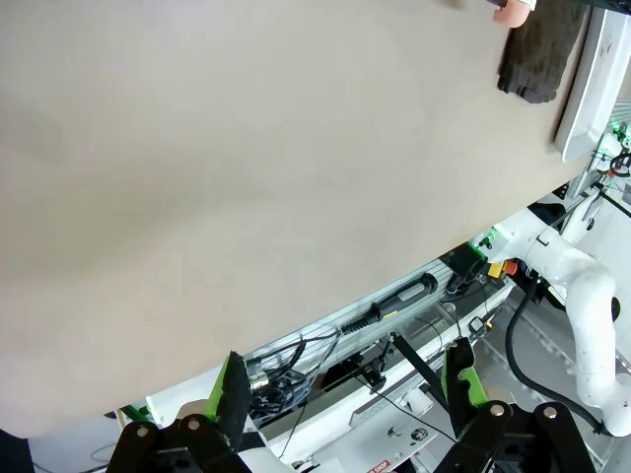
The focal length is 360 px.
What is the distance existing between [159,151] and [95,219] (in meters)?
0.054

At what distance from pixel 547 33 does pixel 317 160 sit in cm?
29.6

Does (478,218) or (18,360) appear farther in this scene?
(478,218)

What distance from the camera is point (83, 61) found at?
0.123m

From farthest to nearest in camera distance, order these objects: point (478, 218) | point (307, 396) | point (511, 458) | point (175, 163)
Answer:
point (307, 396)
point (478, 218)
point (175, 163)
point (511, 458)

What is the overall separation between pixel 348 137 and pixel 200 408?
7.93 inches

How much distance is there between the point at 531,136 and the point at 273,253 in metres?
0.393

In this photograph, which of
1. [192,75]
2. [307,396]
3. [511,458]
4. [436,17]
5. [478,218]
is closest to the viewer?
[511,458]

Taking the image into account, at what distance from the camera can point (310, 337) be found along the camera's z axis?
70.2 cm

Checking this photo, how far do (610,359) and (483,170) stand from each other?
633mm

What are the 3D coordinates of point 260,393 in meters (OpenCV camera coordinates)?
(-0.115, 0.316, 0.695)

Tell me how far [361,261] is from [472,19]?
0.251 meters

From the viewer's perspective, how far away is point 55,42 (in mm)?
109

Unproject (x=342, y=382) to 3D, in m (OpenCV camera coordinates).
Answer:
(0.071, 0.371, 0.891)

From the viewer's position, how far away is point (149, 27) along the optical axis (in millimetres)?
131

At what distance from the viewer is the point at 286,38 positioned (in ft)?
0.570

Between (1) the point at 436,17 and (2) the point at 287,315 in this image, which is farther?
(2) the point at 287,315

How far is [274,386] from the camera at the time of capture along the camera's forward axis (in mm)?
708

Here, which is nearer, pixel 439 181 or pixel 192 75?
pixel 192 75

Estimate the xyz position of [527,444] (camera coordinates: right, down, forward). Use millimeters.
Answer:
(60, 57, 76)

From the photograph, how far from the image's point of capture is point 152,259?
0.215 m

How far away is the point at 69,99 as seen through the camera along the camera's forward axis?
0.129 m

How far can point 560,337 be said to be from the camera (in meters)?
3.090
